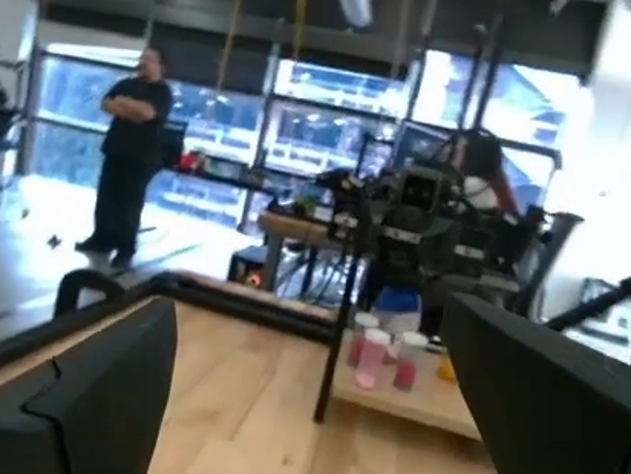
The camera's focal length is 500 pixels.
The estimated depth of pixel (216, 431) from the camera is 0.5 m.
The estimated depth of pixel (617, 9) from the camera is 3.8 m.
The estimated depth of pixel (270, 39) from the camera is 4.3 m.
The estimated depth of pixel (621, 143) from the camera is 3.9 m.
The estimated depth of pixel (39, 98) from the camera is 4.5 m.
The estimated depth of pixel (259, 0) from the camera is 4.2 m.
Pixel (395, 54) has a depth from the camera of 4.2 m.
